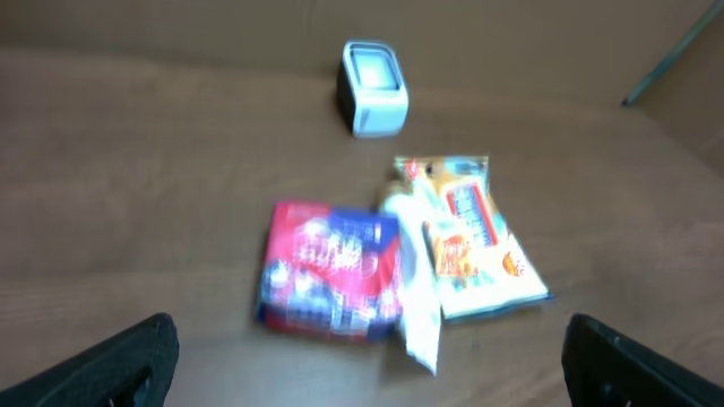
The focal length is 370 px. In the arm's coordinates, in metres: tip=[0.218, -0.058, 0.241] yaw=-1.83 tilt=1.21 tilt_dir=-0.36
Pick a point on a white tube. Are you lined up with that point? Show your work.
White tube: pixel (413, 282)
Going straight down, the gripper lands: below the image
Gap right in the image: about 0.105 m
Gap up in the image: about 0.144 m
Image right, in the arm's axes = (cos(yaw), sin(yaw)) = (cos(-1.83), sin(-1.83)) = (-0.256, -0.967)
Image up, in the arm's axes = (-sin(yaw), cos(yaw)) = (0.967, -0.256)
Move = gap right * image right + gap up * image up = 0.105 * (-0.256, -0.967) + 0.144 * (0.967, -0.256) = (0.112, -0.138) m
New position = tip + move = (0.218, -0.058) + (0.112, -0.138) = (0.330, -0.196) m
Length of the move = sqrt(0.112^2 + (-0.138)^2) = 0.178 m
Lined up (within 0.02 m)? 0.178 >= 0.02, so no
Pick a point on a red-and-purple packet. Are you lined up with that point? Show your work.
Red-and-purple packet: pixel (328, 273)
Going straight down, the gripper lands: below the image
Gap right in the image: about 0.022 m
Gap up in the image: about 0.135 m
Image right, in the arm's axes = (cos(yaw), sin(yaw)) = (cos(-1.83), sin(-1.83)) = (-0.256, -0.967)
Image up, in the arm's axes = (-sin(yaw), cos(yaw)) = (0.967, -0.256)
Move = gap right * image right + gap up * image up = 0.022 * (-0.256, -0.967) + 0.135 * (0.967, -0.256) = (0.125, -0.056) m
New position = tip + move = (0.218, -0.058) + (0.125, -0.056) = (0.343, -0.114) m
Length of the move = sqrt(0.125^2 + (-0.056)^2) = 0.137 m
Lined up (within 0.02 m)? 0.137 >= 0.02, so no
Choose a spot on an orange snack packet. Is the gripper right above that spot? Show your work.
Orange snack packet: pixel (475, 237)
Going straight down, the gripper lands: below the image
Gap right in the image: about 0.198 m
Gap up in the image: about 0.228 m
Image right, in the arm's axes = (cos(yaw), sin(yaw)) = (cos(-1.83), sin(-1.83)) = (-0.256, -0.967)
Image up, in the arm's axes = (-sin(yaw), cos(yaw)) = (0.967, -0.256)
Move = gap right * image right + gap up * image up = 0.198 * (-0.256, -0.967) + 0.228 * (0.967, -0.256) = (0.170, -0.250) m
New position = tip + move = (0.218, -0.058) + (0.170, -0.250) = (0.388, -0.308) m
Length of the move = sqrt(0.170^2 + (-0.250)^2) = 0.302 m
Lined up (within 0.02 m)? 0.302 >= 0.02, so no
